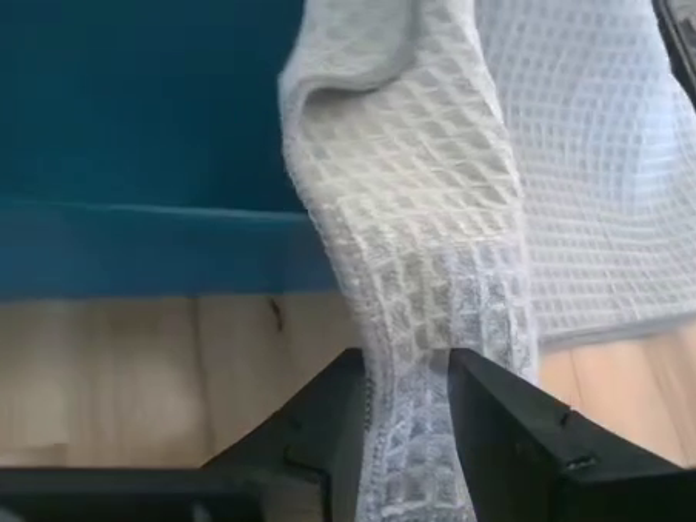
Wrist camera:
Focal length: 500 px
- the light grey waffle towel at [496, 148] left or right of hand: Right.
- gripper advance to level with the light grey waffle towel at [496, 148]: 0.025 m.
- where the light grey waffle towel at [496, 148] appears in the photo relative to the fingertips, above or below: Above.
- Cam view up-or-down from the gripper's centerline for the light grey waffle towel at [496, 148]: Up.
